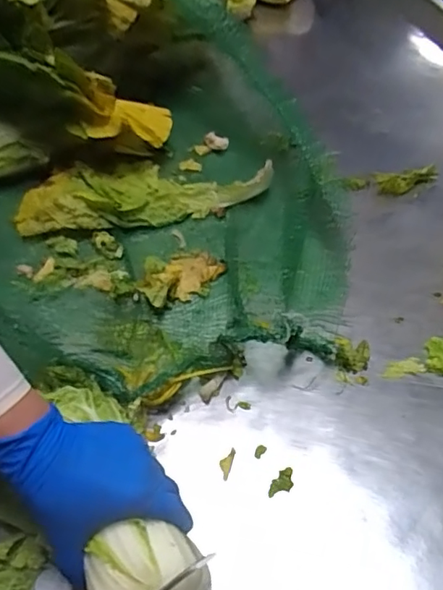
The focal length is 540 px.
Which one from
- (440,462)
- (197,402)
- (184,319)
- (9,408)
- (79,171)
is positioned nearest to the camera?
(9,408)

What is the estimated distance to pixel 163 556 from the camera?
397 mm

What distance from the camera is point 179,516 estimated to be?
44.0 cm

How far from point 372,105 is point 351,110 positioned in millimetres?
39

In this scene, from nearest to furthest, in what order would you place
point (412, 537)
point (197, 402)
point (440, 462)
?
point (412, 537)
point (440, 462)
point (197, 402)

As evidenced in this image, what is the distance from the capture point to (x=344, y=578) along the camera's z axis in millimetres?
462

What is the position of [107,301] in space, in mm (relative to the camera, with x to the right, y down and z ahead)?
(-139, 12, 698)

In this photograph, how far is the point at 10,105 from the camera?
80.7 cm

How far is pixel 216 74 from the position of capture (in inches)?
41.93

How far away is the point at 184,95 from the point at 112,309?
0.504m

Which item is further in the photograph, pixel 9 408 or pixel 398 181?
pixel 398 181

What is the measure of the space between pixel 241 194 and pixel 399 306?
281mm

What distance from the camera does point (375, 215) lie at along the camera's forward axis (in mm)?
804

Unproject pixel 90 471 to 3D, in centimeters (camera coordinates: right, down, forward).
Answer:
(-9.6, 13.4, 40.1)

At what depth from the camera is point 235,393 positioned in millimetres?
597

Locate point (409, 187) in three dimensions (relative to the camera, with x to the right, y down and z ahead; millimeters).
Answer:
(287, -159, 809)

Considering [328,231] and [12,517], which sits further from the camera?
[328,231]

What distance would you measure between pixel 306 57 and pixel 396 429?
0.819m

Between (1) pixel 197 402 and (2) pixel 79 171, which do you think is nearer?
(1) pixel 197 402

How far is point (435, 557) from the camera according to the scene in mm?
457

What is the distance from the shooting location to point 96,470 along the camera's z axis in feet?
1.322

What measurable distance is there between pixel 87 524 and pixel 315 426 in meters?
0.259

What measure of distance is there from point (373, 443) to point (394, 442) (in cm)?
2.4
